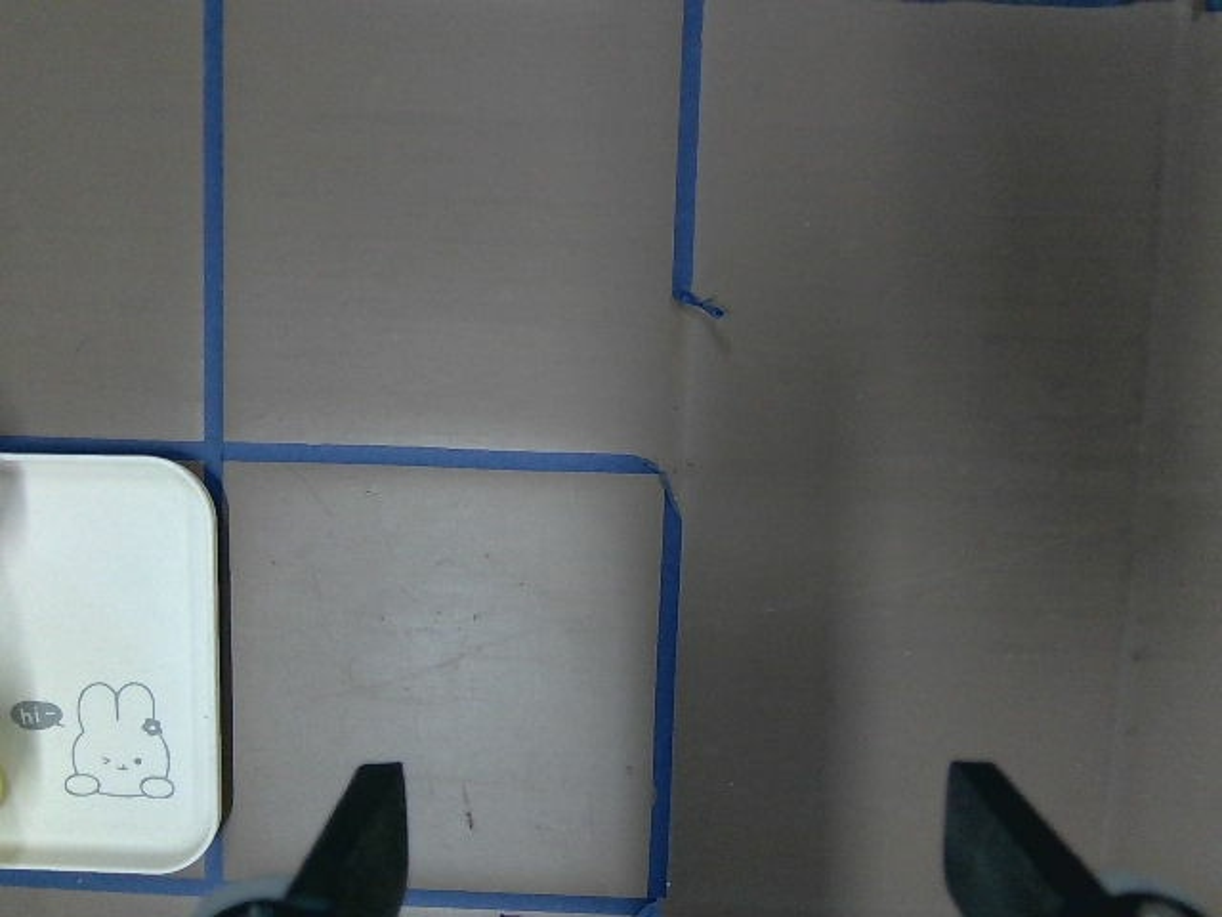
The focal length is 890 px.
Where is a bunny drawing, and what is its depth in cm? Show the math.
Pixel: (121, 753)
Edges: (119, 794), (121, 687)
Size in pixels = sqrt((121 - 119)**2 + (794 - 687)**2) = 107 px
Real size ~ 5.9 cm
Depth = focal length * real size / size in pixels = 890 * 5.9 / 107 = 49.1 cm
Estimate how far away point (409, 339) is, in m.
0.457
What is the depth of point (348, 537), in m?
0.466
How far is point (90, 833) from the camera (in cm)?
48.0
